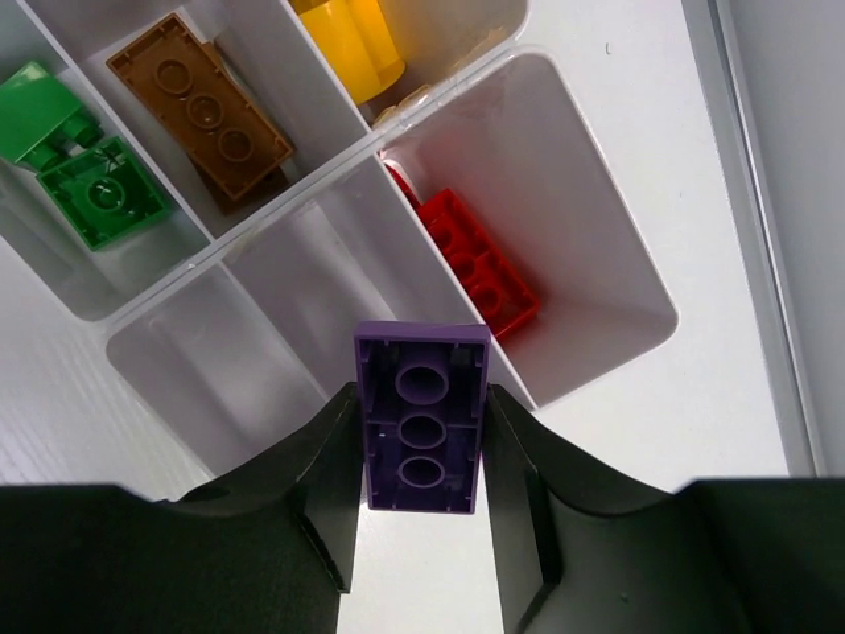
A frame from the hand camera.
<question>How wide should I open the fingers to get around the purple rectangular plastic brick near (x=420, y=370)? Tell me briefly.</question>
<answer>About 0.030 m, judging by the image.</answer>
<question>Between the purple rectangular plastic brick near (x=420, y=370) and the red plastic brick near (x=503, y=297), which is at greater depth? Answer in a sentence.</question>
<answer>My answer is the red plastic brick.</answer>
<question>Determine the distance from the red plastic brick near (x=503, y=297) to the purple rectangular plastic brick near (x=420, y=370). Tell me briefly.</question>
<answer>Looks like 0.089 m.</answer>
